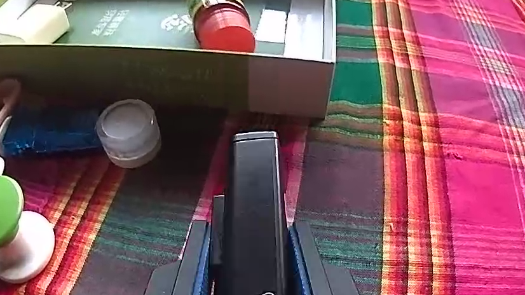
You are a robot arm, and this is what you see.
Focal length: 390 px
[request] Should the camera pan left to bring the white cap at (126, 128) to the centre of the shot?
[A] no [B] yes
[reply] B
[request] Is the white cap at (126, 128)'s pixel x-coordinate greater than half the image width?
[A] yes [B] no
[reply] B
